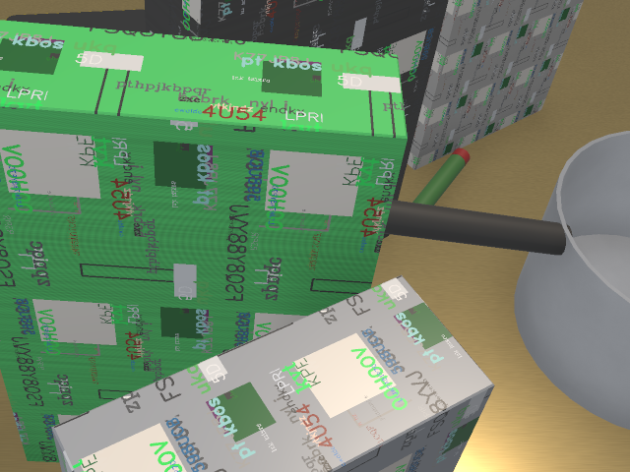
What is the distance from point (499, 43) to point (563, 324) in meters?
0.252

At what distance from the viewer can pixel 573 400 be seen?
0.611 metres

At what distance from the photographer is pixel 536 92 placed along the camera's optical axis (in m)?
0.808

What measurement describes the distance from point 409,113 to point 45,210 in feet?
0.989

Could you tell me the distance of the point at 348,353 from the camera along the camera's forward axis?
1.153ft

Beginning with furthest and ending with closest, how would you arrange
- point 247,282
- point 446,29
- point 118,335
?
point 446,29
point 118,335
point 247,282

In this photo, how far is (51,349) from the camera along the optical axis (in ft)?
1.467

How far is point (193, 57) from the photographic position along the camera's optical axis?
0.361 metres

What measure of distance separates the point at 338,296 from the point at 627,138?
1.107 feet

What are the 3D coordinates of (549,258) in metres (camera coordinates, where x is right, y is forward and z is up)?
(0.162, 0.588, -0.015)

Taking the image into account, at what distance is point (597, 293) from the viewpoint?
21.46 inches

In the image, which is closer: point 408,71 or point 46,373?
point 46,373

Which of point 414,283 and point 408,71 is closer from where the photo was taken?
point 408,71

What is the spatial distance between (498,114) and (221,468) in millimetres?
555

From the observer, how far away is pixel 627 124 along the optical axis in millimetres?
839

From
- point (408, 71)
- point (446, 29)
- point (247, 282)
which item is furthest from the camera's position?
point (446, 29)

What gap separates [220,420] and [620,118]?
64.7 centimetres

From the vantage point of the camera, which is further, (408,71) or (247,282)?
(408,71)

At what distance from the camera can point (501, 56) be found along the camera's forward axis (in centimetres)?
72.3

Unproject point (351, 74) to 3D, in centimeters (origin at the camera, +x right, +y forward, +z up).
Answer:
(1.6, 36.5, 6.9)

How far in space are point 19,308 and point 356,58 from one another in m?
0.205

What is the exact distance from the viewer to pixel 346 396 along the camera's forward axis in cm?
33.7

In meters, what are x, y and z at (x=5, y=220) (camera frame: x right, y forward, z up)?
(-0.136, 0.375, 0.007)
